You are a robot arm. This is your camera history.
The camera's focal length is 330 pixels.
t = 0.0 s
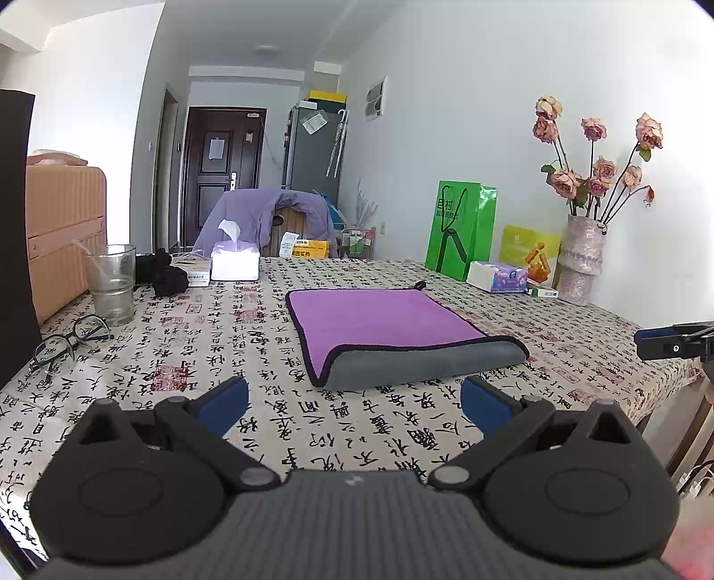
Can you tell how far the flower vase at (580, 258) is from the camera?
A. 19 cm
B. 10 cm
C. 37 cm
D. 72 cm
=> D
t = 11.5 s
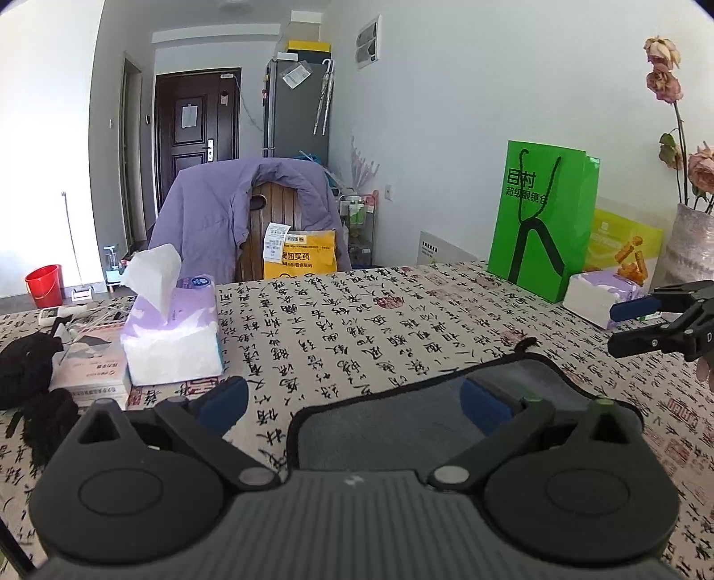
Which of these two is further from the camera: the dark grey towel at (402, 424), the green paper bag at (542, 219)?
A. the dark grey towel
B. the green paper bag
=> B
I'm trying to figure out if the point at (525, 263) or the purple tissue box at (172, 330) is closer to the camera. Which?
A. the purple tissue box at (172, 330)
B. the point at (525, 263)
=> A
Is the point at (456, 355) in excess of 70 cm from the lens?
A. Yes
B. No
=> B
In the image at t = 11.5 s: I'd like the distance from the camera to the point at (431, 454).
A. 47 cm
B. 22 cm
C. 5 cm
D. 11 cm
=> B
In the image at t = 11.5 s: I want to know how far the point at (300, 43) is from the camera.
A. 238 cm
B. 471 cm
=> A
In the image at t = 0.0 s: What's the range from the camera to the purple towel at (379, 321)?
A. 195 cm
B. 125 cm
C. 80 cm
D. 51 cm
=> D
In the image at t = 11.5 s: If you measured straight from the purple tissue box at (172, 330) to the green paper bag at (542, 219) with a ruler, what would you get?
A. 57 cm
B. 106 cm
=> A
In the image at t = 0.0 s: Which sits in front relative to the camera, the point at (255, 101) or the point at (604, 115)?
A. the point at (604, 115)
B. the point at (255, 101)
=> A
